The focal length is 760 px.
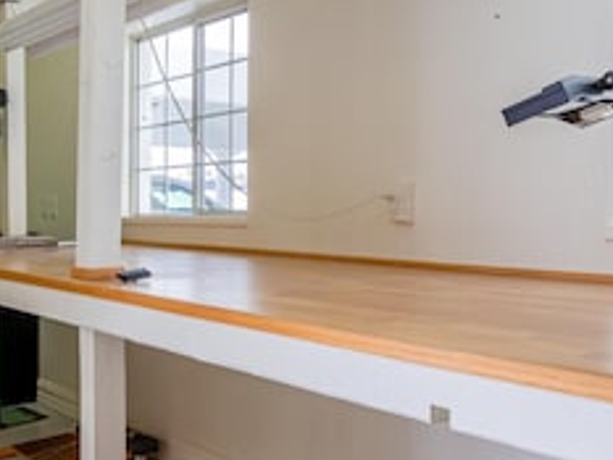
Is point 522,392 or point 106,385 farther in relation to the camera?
point 106,385

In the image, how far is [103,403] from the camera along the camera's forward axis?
1.96 m

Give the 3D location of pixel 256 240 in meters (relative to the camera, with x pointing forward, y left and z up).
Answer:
(3.19, 0.21, -0.04)

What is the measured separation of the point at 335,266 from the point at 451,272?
389 millimetres

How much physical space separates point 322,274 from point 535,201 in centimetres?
66

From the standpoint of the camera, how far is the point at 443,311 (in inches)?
53.0

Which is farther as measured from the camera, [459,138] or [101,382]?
[459,138]

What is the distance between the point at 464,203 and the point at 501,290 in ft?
2.35

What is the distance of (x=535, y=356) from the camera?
922 mm

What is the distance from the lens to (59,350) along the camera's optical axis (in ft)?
14.4

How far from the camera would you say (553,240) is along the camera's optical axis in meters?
2.16

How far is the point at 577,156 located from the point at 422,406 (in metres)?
1.32

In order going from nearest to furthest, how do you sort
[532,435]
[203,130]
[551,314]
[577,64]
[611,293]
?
[532,435], [551,314], [611,293], [577,64], [203,130]

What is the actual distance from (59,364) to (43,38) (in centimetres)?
195

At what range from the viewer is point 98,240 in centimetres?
195

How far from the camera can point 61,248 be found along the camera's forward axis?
10.5ft

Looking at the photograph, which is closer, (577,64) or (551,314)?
(551,314)

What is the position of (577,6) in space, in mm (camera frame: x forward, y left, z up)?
(2107, -740, 613)

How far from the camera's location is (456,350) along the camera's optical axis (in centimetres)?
97

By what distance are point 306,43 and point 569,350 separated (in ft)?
7.24

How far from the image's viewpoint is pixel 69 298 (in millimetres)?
1906

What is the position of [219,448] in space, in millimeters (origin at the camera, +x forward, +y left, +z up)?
(3277, 375, -935)

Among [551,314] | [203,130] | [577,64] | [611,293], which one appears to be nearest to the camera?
[551,314]
